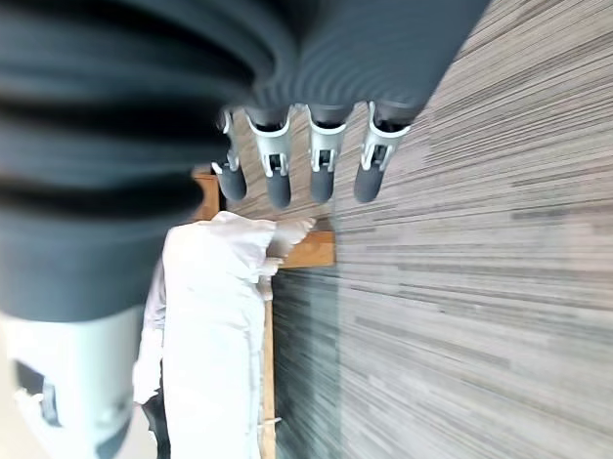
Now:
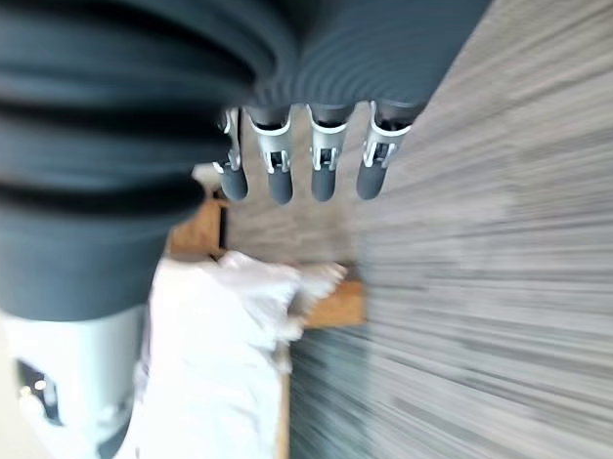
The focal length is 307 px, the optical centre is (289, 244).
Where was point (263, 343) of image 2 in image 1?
[247, 276]
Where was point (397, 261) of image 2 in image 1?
[355, 210]
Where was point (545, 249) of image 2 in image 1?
[446, 187]
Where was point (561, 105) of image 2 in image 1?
[457, 73]
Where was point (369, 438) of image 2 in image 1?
[339, 351]
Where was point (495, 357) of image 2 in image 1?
[417, 273]
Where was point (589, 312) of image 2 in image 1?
[472, 230]
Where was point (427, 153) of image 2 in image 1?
hidden
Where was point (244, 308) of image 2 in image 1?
[231, 249]
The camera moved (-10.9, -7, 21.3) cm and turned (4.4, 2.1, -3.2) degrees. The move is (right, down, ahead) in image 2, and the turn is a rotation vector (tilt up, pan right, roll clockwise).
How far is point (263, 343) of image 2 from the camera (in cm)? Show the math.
In image 1: (247, 276)
Lens distortion: small
Corrected for the turn = (247, 276) rotated by (-4.4, -2.1, 3.2) degrees = (233, 298)
Shift in y = 298 - 343 = -45 px
Pixels from centre = 298 - 244 = 54 px
Depth = (focal length * move down - pixels from centre * move ahead) / shift = (307 * (-7) - 54 * 21.3) / (-45) = (-2149 - 1150.2) / (-45) = -3299.2 / (-45) = 73.3 cm
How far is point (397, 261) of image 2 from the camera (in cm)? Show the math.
In image 1: (355, 210)
Lens distortion: small
Corrected for the turn = (355, 210) rotated by (-4.4, -2.1, 3.2) degrees = (344, 237)
Shift in x = 344 - 397 = -53 px
Pixels from centre = 344 - 289 = 55 px
Depth = (focal length * move right - pixels from centre * move ahead) / shift = (307 * (-10.9) - 55 * 21.3) / (-53) = (-3346.3 - 1171.5) / (-53) = -4517.8 / (-53) = 85.2 cm
